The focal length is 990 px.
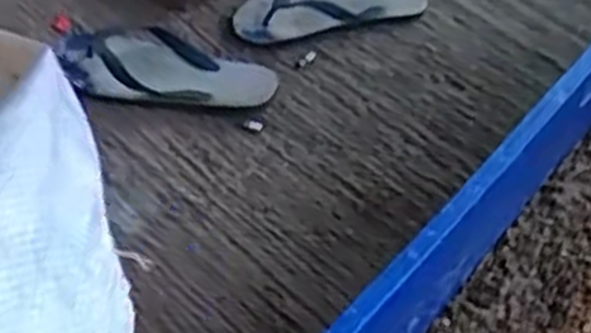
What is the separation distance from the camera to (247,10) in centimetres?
126.6

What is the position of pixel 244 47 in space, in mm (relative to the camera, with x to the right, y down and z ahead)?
(-63, -147, 1213)

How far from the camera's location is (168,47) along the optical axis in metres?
1.164

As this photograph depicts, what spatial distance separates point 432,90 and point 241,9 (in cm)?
27.3

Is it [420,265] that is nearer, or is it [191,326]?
[420,265]

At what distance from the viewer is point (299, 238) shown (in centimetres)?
99.9

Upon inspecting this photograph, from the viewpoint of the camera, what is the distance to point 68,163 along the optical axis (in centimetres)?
30.2

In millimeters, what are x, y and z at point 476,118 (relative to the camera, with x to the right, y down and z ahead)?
(206, -55, 1133)

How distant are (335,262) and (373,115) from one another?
8.93 inches

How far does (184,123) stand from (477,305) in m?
0.397

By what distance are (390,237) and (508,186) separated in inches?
6.47

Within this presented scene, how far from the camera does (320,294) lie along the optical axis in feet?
3.129

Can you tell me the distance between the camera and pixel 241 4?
126.4 cm

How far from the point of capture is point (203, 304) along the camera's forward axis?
934mm

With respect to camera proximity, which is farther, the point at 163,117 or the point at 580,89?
the point at 163,117

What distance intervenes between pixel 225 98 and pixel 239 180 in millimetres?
122

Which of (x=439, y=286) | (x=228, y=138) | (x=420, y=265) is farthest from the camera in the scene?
(x=228, y=138)

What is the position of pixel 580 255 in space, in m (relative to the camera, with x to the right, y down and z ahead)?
(0.263, 0.082, 0.929)

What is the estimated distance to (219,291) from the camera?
95.1 cm

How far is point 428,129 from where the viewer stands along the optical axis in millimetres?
1124

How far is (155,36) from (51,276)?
3.043 feet

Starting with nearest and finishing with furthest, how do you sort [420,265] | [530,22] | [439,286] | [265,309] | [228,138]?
1. [420,265]
2. [439,286]
3. [265,309]
4. [228,138]
5. [530,22]

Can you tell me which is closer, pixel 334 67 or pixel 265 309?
pixel 265 309
